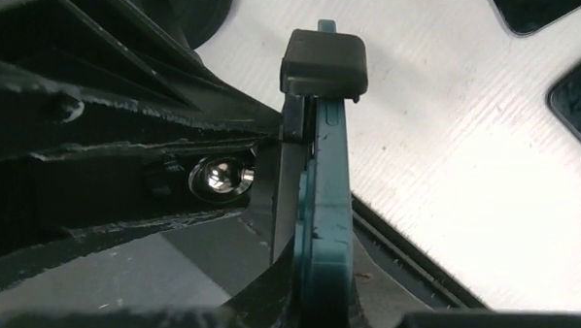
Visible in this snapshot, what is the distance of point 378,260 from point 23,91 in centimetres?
27.1

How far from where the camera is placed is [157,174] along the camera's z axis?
0.451 ft

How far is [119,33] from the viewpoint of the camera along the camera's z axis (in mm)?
152

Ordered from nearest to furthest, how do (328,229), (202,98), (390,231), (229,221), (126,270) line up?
(328,229) < (202,98) < (390,231) < (229,221) < (126,270)

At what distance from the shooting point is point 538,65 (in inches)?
9.96

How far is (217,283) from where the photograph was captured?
0.38 metres

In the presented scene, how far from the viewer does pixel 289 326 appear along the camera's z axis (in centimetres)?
6.7

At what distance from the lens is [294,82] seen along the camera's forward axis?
12.2cm

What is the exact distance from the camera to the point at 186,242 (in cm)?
37.7

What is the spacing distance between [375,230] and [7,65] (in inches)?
10.18

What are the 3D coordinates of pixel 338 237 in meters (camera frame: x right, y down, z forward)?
(0.010, 0.015, 0.086)

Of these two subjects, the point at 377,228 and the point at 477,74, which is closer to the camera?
the point at 477,74

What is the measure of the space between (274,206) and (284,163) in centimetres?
1.7

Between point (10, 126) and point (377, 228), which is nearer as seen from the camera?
point (10, 126)

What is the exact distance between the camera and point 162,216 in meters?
0.15

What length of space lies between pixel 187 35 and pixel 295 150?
0.765 feet

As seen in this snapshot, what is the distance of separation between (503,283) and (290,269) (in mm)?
250

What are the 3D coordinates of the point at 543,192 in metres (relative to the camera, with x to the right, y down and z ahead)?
(0.170, 0.019, 0.266)

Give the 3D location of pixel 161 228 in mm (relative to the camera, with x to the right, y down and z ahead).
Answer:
(-45, 23, 151)

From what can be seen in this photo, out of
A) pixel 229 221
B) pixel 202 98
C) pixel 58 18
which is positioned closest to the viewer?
pixel 58 18

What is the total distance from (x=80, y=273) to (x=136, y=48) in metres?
0.35

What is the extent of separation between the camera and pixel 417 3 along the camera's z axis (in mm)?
272

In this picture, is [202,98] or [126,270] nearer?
[202,98]
